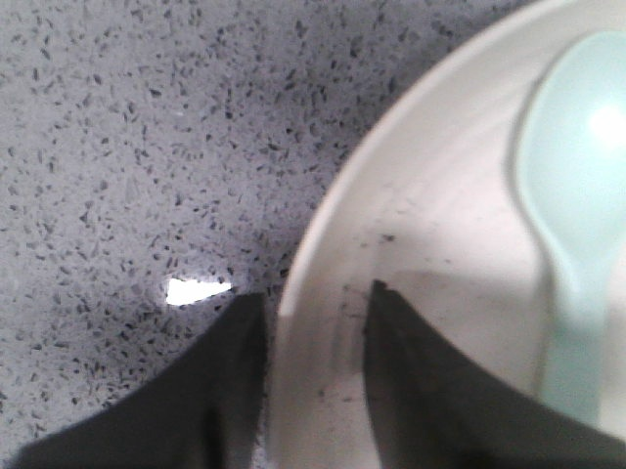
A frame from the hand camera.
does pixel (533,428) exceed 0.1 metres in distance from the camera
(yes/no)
No.

